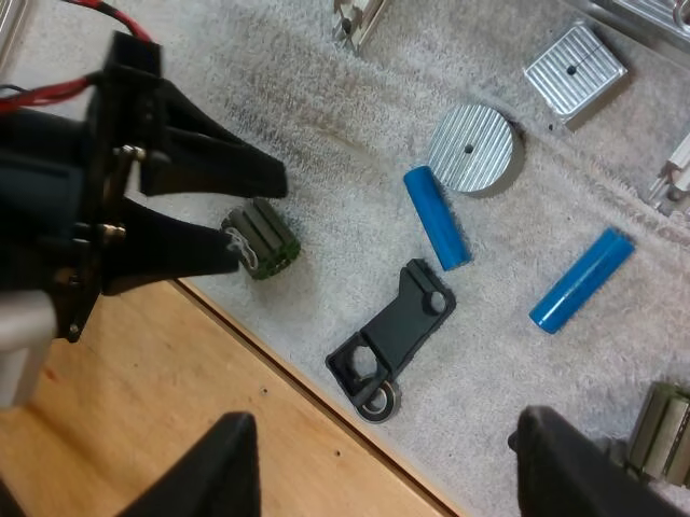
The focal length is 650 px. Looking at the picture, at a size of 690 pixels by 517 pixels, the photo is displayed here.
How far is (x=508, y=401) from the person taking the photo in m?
0.389

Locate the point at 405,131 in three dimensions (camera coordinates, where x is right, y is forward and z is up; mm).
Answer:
(33, 419, 88)

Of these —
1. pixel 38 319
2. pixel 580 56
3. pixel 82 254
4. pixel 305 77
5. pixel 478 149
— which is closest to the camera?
pixel 38 319

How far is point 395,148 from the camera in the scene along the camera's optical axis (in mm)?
422

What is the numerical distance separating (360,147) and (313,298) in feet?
0.353

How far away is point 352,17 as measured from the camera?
0.416 m

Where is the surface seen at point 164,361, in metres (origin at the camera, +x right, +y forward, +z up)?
(-0.147, 0.513, -0.072)

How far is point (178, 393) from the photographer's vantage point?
1.658ft

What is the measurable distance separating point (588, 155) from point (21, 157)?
28.4cm

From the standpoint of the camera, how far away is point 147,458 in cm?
52.0

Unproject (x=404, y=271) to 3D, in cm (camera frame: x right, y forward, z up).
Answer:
(3.1, 40.3, -0.2)

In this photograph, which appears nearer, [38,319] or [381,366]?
[38,319]

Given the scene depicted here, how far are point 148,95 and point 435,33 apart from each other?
0.697ft

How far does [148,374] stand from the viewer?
20.47 inches

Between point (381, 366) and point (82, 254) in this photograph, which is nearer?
point (82, 254)

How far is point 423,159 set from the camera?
1.357ft

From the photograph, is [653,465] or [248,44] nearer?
[653,465]

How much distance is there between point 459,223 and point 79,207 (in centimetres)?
21.9

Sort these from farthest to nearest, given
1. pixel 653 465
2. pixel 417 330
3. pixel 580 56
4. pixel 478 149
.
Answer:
pixel 417 330 > pixel 478 149 > pixel 580 56 > pixel 653 465

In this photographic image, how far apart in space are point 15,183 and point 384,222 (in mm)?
224

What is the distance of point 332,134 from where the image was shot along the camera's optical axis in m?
0.443

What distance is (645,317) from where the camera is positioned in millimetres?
355

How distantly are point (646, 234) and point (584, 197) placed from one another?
0.124 ft
